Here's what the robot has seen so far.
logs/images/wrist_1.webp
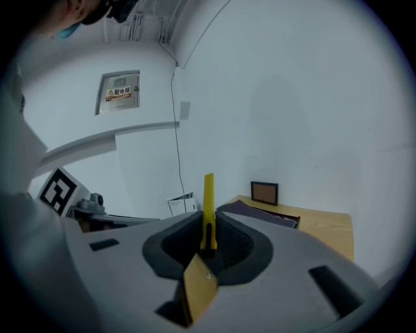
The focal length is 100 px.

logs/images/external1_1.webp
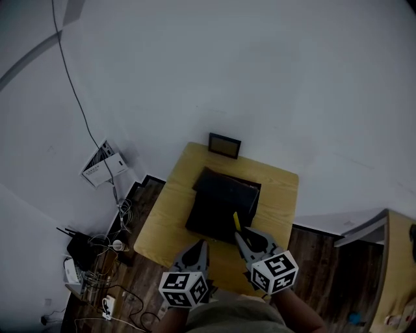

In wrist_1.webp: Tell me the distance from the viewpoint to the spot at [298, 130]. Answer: 28.4 centimetres.
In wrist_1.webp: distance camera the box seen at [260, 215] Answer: 27.5 centimetres.
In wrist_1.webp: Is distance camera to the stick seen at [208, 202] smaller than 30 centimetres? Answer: Yes.
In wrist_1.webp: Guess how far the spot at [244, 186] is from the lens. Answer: 57.3 centimetres.
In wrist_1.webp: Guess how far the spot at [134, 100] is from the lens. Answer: 76.2 centimetres.
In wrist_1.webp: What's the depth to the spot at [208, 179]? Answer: 13.4 centimetres.
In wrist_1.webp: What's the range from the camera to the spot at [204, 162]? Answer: 86.4 centimetres.
